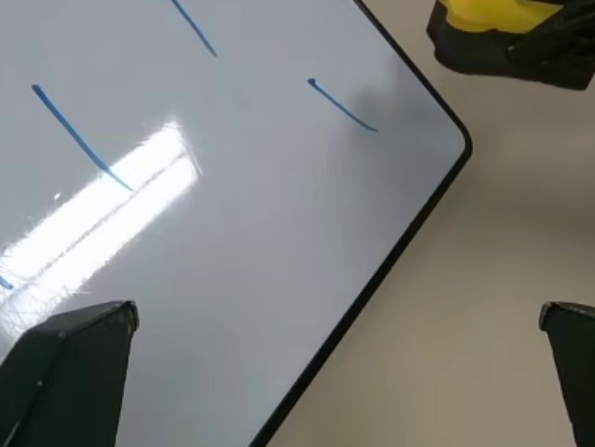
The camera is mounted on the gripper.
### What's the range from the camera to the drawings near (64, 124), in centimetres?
Its depth is about 19.4 centimetres.

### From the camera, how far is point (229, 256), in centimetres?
Its depth is about 20.8 centimetres.

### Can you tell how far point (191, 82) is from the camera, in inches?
Depth: 9.0 inches.

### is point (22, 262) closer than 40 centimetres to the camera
Yes.

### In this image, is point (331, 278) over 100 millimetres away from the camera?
Yes.

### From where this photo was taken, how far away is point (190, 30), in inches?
Depth: 9.4 inches.

